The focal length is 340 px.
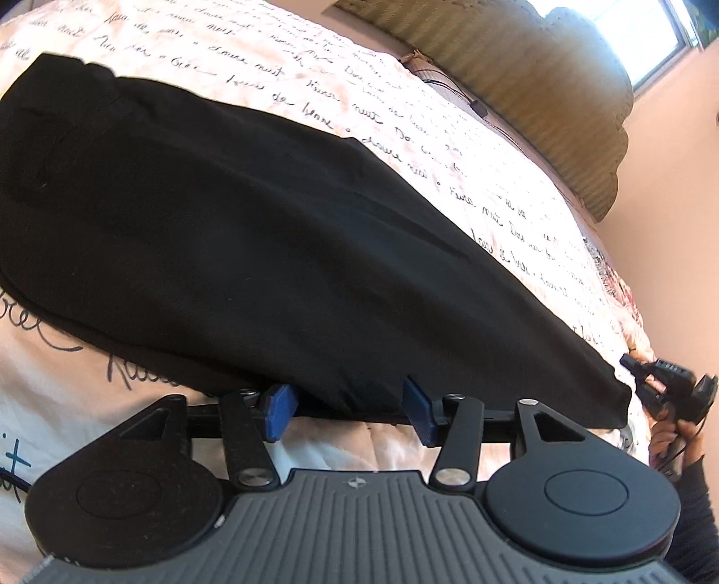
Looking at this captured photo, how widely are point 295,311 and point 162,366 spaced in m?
0.070

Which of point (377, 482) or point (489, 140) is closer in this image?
point (377, 482)

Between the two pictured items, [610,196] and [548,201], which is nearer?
[548,201]

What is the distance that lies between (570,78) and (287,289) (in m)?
1.732

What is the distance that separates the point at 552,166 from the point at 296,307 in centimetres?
193.0

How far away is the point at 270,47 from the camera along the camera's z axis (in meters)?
0.312

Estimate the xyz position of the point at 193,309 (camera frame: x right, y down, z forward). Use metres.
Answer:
(-0.070, 0.004, 0.132)

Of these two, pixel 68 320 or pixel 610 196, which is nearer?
pixel 68 320

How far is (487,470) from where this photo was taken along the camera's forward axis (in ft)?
0.665

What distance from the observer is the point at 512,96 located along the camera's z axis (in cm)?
119.9

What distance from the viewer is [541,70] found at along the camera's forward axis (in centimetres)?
105.4

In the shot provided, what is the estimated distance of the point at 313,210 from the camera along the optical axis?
0.665 ft

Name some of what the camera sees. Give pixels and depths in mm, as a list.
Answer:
- green padded headboard (516, 76): 1107 mm

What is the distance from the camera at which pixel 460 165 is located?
42.7 centimetres

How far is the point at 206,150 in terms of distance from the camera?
0.180 metres

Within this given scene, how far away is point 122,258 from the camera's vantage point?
12.1 cm

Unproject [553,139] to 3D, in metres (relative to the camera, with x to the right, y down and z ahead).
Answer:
(1.050, -0.851, 1.374)

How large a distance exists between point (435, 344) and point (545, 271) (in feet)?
1.069
